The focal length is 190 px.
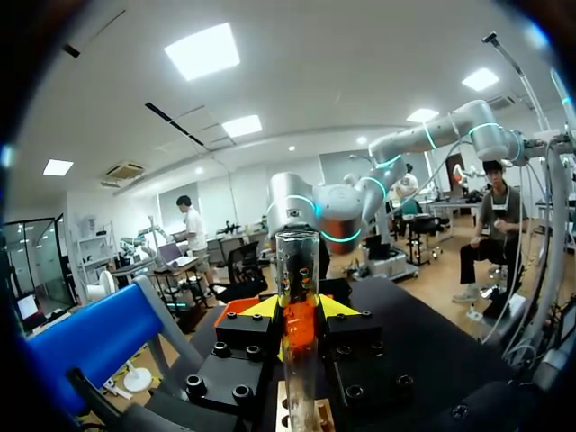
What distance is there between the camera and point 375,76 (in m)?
1.783

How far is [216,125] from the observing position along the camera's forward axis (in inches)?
99.95

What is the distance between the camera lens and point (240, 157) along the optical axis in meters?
4.147

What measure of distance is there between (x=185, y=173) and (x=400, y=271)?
478.7 cm

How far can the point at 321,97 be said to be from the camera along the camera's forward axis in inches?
92.87

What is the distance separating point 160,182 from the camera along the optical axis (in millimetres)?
3929

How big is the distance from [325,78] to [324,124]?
5.080 ft

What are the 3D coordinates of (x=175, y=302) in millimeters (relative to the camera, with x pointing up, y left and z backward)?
(-825, 1300, -1612)

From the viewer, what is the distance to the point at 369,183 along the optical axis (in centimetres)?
51.7

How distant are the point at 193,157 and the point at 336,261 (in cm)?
365.7

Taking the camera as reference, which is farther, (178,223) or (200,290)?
(178,223)

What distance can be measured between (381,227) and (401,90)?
2.207 meters

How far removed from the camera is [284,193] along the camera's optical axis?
377 millimetres

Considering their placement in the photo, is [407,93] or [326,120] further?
[326,120]

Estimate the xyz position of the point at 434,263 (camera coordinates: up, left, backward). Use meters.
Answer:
(-0.532, -1.925, -2.151)

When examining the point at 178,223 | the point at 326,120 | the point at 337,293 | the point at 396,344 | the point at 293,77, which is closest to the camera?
the point at 337,293

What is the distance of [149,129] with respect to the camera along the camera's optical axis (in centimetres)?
183.7

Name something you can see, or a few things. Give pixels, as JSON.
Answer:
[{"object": "rack", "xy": [283, 404]}, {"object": "tube", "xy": [297, 271]}]
